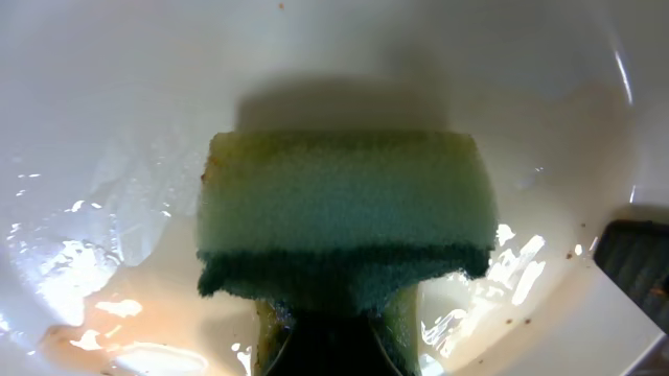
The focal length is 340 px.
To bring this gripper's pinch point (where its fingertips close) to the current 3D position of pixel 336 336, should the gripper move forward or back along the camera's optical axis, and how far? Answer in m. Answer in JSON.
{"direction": "back", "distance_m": 0.026}

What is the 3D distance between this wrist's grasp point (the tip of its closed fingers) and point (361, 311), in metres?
0.022

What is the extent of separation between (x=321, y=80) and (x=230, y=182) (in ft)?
0.097

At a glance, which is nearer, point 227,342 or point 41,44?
point 41,44

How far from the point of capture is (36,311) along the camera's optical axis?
89 millimetres

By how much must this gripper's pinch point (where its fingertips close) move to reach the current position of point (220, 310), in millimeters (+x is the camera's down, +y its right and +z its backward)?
(2, -33, -3)

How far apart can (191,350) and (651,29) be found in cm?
14.6

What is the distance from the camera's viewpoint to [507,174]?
90mm

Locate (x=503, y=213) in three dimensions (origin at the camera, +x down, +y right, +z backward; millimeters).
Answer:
(7, 48, -96)

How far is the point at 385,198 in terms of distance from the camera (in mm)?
72

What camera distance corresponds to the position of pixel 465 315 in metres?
0.111

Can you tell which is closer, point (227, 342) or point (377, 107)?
point (377, 107)

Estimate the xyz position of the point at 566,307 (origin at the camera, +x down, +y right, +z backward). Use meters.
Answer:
(0.040, 0.077, -0.113)

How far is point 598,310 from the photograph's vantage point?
111 mm

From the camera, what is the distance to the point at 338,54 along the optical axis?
0.073 m

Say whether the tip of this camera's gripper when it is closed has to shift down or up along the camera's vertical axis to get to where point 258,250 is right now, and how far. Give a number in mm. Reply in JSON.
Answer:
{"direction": "up", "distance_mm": 21}

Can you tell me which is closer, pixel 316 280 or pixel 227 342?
pixel 316 280

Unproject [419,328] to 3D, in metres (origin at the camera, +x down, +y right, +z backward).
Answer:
(0.046, 0.028, -0.111)

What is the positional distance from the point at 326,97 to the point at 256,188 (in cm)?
2.6

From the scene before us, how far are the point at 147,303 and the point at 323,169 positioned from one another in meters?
0.066

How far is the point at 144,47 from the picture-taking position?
66 millimetres

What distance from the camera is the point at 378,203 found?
0.235 ft

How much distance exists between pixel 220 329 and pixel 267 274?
1.74 inches

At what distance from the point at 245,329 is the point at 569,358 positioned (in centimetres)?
11.1

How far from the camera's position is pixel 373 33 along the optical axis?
72 millimetres
